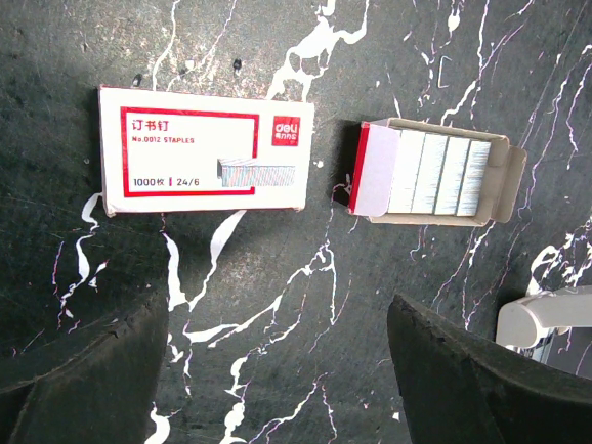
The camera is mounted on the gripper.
Measured sideways from the fingers, the position of the small red-and-white box at pixel [202, 152] is 2.3 cm left.
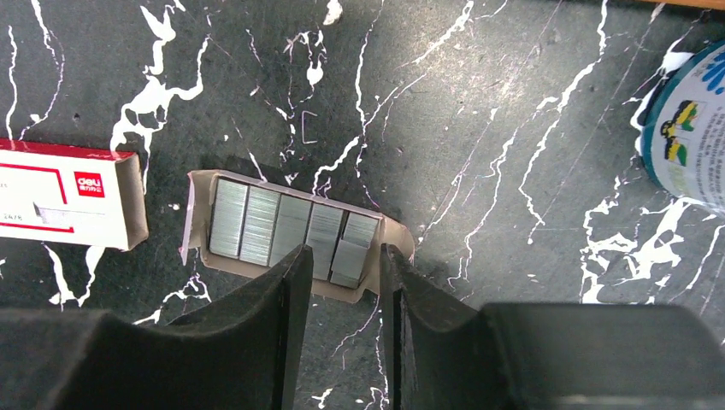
Measured sideways from the fingers, the position of the small red-and-white box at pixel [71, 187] is 10.1 cm left.
